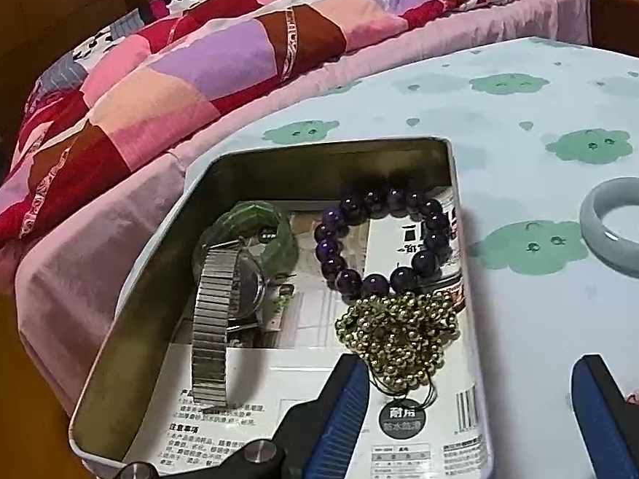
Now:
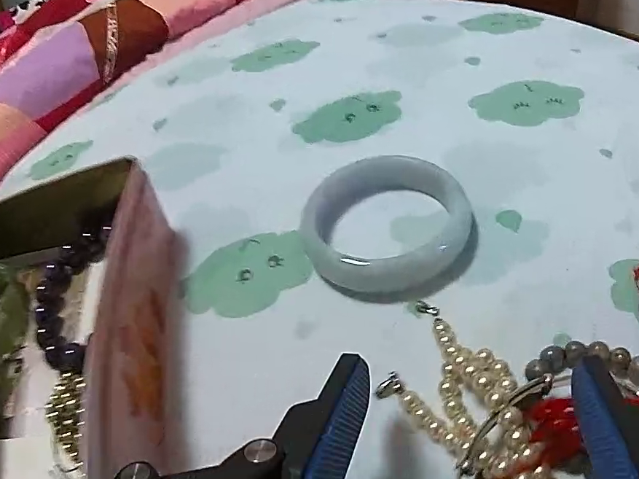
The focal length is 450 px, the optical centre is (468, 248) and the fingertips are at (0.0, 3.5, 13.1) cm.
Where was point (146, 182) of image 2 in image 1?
[454, 163]
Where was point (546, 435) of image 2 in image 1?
out of view
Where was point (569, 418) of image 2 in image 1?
out of view
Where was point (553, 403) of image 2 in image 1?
out of view
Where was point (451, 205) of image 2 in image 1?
out of view
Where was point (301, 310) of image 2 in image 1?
[585, 277]
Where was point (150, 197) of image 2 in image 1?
[455, 175]
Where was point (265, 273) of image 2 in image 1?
[550, 247]
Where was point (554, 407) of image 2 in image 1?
out of view
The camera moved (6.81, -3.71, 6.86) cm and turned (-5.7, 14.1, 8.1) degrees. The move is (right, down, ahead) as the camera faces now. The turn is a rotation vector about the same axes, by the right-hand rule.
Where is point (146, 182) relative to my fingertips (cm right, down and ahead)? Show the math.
In image 1: (454, 163)
Lens distortion: too large to triangulate
Depth ≈ 16.3 cm
Right of the camera ≈ -14.5 cm
Down from the camera ≈ -3.0 cm
Offset = (right, down, depth) − fingertips = (-14.5, -3.0, 16.3) − (0.0, 3.5, 13.1) = (-14.5, -6.5, 3.2) cm
Between the fingers? no
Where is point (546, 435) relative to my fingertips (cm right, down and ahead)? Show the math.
In image 1: out of view, so can't triangulate
Depth ≈ 12.2 cm
Right of the camera ≈ 2.3 cm
Down from the camera ≈ 5.5 cm
Offset = (right, down, depth) − fingertips = (2.3, 5.5, 12.2) − (0.0, 3.5, 13.1) = (2.3, 2.0, -0.9) cm
Between the fingers? maybe
